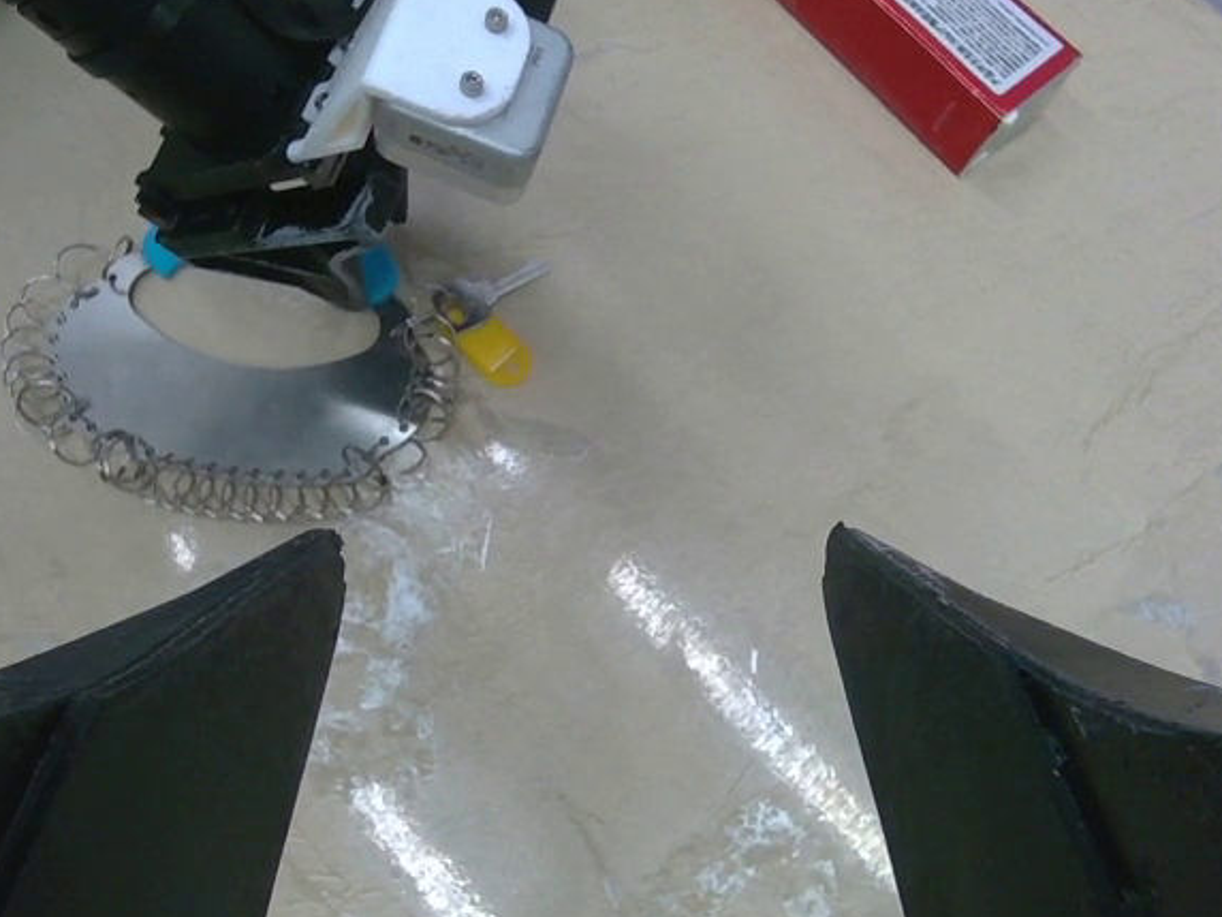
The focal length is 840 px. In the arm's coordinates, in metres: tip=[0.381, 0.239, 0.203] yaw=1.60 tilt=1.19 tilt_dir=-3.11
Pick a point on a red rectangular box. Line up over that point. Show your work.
Red rectangular box: at (934, 35)
Where the gripper would land: (594, 638)
Gap right in the picture: about 0.144 m
Gap up in the picture: about 0.239 m
Picture right, in the arm's axes = (cos(yaw), sin(yaw)) = (cos(1.60), sin(1.60)) = (-0.029, 1.000)
Picture up, in the arm's axes = (-sin(yaw), cos(yaw)) = (-1.000, -0.029)
Move = gap right * picture right + gap up * picture up = 0.144 * (-0.029, 1.000) + 0.239 * (-1.000, -0.029) = (-0.243, 0.137) m
New position = tip + move = (0.381, 0.239) + (-0.243, 0.137) = (0.138, 0.376) m
Length of the move = sqrt((-0.243)^2 + 0.137^2) = 0.279 m
Lined up already (within 0.02 m)? 0.279 >= 0.02, so no
